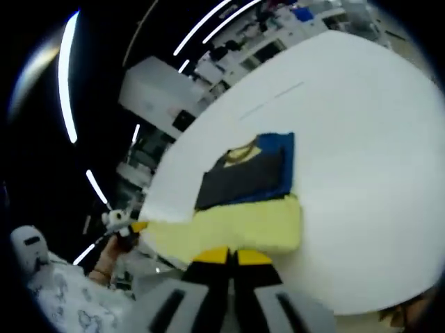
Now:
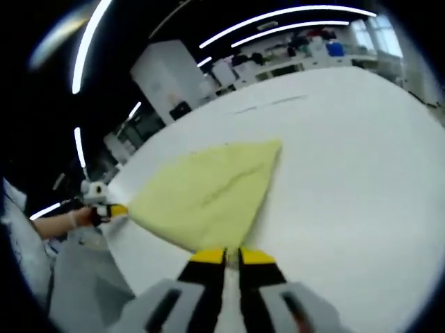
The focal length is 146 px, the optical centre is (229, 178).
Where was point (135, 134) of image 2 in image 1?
[144, 155]
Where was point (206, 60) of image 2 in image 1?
[184, 64]
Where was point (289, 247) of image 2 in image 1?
[325, 216]
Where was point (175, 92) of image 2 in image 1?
[171, 105]
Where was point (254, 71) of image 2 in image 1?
[237, 60]
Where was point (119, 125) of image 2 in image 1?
[126, 154]
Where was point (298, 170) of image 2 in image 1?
[317, 161]
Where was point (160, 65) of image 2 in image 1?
[146, 85]
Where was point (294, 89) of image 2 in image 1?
[287, 76]
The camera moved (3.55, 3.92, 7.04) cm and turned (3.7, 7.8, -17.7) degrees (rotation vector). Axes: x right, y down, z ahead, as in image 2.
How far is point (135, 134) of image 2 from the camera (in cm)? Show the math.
Same point in image 1: (144, 155)
Lens distortion: too large to triangulate
Estimated depth ≈ 471.1 cm
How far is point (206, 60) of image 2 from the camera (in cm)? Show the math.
Same point in image 1: (184, 64)
Lens distortion: too large to triangulate
Estimated depth ≈ 372.7 cm
